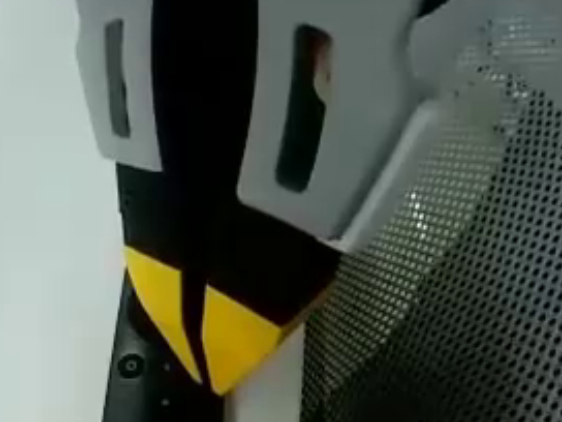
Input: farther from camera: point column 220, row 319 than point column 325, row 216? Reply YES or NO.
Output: YES
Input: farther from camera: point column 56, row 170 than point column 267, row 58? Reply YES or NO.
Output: YES
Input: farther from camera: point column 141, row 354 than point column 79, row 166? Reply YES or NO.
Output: NO
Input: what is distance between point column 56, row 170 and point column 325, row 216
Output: 6.9 inches
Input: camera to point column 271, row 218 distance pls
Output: 3.3 inches
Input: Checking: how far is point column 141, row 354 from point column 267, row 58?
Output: 3.7 inches
